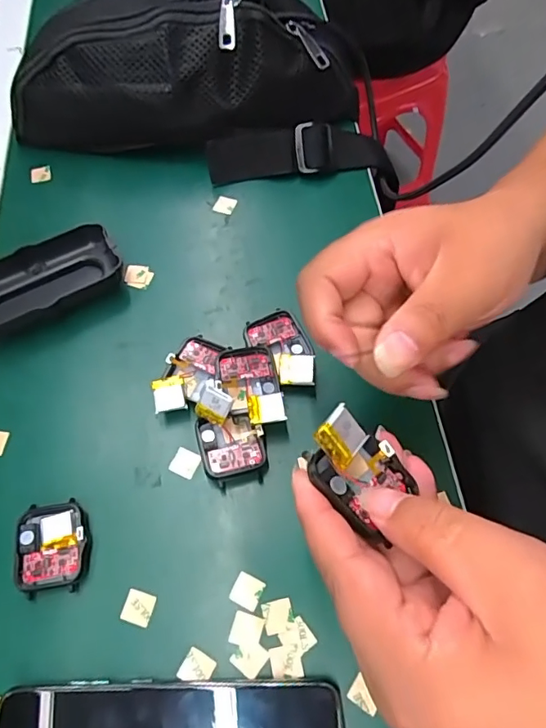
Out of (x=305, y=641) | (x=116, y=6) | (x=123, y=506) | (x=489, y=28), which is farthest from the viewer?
(x=489, y=28)

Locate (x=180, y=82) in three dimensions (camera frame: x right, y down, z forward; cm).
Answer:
(-6.9, -20.8, 37.2)

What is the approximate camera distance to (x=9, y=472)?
0.990 ft

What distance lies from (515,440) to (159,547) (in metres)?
0.208

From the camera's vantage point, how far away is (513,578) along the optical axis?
15.5 centimetres

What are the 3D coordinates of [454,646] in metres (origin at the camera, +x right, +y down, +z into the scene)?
(0.054, 0.085, 0.154)

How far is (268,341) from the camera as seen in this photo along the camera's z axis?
0.333m

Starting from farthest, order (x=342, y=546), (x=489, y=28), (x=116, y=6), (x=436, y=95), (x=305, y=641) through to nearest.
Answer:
1. (x=489, y=28)
2. (x=436, y=95)
3. (x=116, y=6)
4. (x=305, y=641)
5. (x=342, y=546)

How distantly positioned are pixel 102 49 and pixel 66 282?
0.172m

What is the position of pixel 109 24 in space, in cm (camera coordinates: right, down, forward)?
(-12.0, -24.8, 36.5)

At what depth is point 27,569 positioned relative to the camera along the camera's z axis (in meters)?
0.272

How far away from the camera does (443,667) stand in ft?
0.499

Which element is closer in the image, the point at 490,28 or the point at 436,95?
the point at 436,95

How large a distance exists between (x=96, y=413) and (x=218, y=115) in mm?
240

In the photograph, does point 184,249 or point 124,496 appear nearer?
point 124,496

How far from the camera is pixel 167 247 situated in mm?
384

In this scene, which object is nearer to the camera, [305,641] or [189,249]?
[305,641]

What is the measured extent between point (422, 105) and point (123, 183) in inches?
33.11

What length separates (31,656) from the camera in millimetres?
258

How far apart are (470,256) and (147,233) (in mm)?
251

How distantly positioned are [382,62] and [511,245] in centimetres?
72.7

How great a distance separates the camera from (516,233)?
24.8cm

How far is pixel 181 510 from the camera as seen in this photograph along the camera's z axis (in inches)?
11.64
